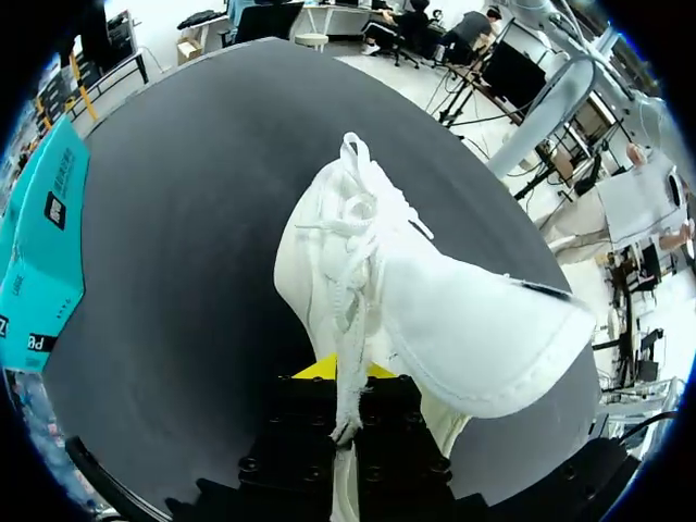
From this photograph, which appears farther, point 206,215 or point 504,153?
point 504,153

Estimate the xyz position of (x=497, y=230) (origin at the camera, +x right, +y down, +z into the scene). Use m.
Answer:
(0.239, -0.058, 0.302)

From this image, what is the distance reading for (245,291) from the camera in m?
0.211

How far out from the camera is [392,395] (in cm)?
7.6

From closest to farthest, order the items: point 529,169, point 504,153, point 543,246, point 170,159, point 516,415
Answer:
point 516,415, point 170,159, point 543,246, point 504,153, point 529,169

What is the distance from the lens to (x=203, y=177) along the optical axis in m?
0.243

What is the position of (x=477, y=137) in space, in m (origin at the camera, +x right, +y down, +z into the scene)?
(1.228, -1.201, 1.632)

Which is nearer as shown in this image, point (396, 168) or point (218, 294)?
point (218, 294)

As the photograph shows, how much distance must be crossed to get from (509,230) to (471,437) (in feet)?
1.050

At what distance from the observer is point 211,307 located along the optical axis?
0.652 feet

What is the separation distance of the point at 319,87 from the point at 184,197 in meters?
0.330

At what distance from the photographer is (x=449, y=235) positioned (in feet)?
0.909

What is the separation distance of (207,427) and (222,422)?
0.021 meters

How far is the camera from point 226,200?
9.37 inches

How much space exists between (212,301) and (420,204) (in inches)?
10.70

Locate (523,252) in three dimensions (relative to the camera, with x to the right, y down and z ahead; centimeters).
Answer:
(29.9, -2.3, 30.2)

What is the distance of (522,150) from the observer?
1.757 ft

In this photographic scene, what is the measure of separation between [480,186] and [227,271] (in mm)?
395

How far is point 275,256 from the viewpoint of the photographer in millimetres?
228

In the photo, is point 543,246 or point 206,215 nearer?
point 206,215

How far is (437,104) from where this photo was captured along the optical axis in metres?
1.892

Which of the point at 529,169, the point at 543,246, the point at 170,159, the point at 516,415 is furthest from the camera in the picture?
the point at 529,169

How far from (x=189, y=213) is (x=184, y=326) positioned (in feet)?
0.435
